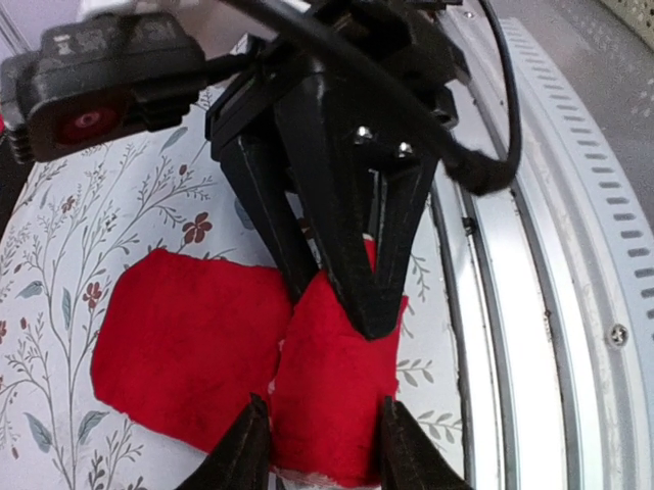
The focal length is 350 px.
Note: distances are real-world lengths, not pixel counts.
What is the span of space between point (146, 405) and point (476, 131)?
22.1 cm

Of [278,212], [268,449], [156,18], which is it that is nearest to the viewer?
[156,18]

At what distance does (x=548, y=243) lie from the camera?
14.3 cm

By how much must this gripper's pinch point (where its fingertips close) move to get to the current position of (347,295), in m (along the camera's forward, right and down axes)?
(0.008, 0.007, -0.035)

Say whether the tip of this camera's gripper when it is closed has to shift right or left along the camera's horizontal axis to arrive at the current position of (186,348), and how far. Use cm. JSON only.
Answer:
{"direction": "left", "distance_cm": 5.9}

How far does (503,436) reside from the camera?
10.9 cm

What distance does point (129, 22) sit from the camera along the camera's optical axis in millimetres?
63

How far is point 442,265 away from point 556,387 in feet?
0.245

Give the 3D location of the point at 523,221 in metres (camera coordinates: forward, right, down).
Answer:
(0.152, 0.098, -0.009)

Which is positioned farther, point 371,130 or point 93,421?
point 93,421

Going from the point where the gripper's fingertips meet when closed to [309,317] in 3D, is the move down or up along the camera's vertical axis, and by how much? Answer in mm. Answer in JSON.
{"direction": "up", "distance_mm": 28}

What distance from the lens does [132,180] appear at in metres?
0.203

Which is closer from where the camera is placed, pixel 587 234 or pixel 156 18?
pixel 156 18

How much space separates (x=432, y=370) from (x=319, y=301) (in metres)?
0.059

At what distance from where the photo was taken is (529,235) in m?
0.148

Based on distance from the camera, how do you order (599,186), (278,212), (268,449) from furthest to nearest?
(599,186) > (278,212) > (268,449)

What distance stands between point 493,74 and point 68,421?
0.335 meters

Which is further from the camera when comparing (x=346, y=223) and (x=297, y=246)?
(x=297, y=246)

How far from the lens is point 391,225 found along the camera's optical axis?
0.383 feet

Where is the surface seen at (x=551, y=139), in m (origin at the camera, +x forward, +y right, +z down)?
(0.172, 0.136, -0.060)

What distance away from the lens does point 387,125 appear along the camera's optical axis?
4.06 inches

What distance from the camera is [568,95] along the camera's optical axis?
18.9cm

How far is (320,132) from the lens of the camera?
0.089 meters

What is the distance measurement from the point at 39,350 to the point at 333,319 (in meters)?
0.182

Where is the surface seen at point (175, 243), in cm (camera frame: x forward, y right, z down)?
(17.2, -7.8, 0.2)

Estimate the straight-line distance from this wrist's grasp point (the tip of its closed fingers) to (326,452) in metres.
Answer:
0.012

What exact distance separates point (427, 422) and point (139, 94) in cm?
14.1
